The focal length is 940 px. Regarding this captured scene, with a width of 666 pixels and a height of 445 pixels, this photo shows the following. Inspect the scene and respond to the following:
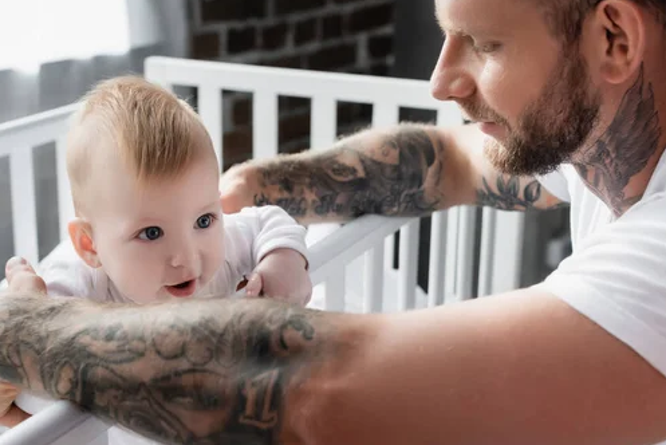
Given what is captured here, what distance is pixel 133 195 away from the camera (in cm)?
103

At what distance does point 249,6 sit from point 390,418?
164 cm

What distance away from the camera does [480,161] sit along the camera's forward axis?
4.72 feet

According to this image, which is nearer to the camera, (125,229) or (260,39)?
(125,229)

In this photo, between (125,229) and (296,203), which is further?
(296,203)

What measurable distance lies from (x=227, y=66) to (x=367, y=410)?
3.83 ft

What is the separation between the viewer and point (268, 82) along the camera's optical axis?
177 cm

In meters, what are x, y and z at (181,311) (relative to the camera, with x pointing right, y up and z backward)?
(-0.13, -0.07, -0.79)

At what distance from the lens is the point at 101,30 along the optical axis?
6.24 ft

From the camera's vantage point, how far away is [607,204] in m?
1.08

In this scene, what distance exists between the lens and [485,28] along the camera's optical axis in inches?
37.6

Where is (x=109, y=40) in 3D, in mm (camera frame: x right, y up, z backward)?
(-458, 372, -1925)

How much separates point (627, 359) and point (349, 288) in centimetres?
97

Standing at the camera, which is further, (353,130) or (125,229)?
(353,130)

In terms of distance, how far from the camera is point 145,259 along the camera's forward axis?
1048 millimetres

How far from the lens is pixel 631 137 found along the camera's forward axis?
3.21 ft

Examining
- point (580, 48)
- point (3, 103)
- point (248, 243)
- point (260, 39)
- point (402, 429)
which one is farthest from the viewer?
point (260, 39)

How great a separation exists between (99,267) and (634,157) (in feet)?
2.03

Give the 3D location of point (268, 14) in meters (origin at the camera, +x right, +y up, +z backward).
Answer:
(-0.16, 0.51, -2.29)

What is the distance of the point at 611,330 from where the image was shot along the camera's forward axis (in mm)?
755

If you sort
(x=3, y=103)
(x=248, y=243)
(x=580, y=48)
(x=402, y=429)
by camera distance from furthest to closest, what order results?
(x=3, y=103), (x=248, y=243), (x=580, y=48), (x=402, y=429)

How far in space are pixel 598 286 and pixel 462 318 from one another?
0.37ft

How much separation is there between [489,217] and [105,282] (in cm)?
72
